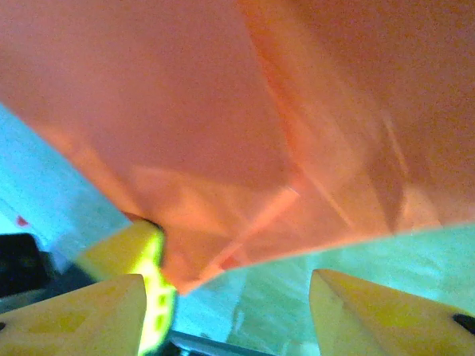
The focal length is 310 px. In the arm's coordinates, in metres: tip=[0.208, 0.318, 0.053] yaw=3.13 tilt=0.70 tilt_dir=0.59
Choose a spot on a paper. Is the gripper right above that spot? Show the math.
Paper: pixel (244, 93)
Where the gripper would land: (282, 204)
Error right in the picture ≈ -0.017 m
Error up in the picture ≈ 0.040 m
Picture right, in the arm's axes = (cos(yaw), sin(yaw)) = (cos(3.13), sin(3.13)) = (-1.000, 0.012)
Picture up, in the arm's axes = (-sin(yaw), cos(yaw)) = (-0.012, -1.000)
Move = error right * picture right + error up * picture up = -0.017 * (-1.000, 0.012) + 0.040 * (-0.012, -1.000) = (0.017, -0.040) m
Target = tip + move = (0.208, 0.318) + (0.017, -0.040) = (0.225, 0.278) m
Distance to move = sqrt(0.017^2 + (-0.040)^2) = 0.043 m
Lined up (within 0.02 m)? 0.043 >= 0.02, so no
